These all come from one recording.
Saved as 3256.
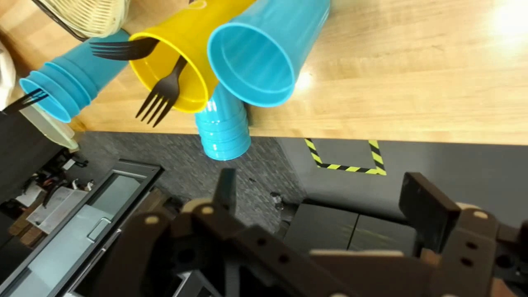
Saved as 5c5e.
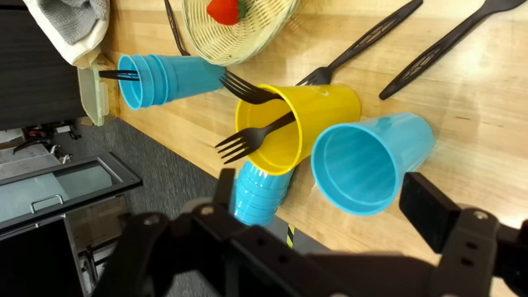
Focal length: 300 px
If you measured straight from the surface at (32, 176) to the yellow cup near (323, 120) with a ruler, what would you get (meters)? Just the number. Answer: 4.36
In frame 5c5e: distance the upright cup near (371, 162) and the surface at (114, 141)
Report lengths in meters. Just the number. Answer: 4.50
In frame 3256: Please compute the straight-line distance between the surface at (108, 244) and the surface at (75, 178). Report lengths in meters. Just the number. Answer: 1.92
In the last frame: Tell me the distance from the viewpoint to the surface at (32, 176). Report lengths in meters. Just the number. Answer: 3.60
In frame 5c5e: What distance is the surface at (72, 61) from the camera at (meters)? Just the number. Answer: 0.76
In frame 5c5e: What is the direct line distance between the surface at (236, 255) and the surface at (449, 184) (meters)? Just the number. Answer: 0.29
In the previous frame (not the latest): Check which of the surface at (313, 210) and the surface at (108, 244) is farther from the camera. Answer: surface at (108, 244)
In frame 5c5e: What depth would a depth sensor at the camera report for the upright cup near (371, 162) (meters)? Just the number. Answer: 0.31
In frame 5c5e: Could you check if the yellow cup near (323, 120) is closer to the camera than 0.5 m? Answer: yes
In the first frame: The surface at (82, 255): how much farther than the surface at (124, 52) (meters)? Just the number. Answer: 2.82
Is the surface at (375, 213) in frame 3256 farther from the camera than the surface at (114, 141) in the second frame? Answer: no
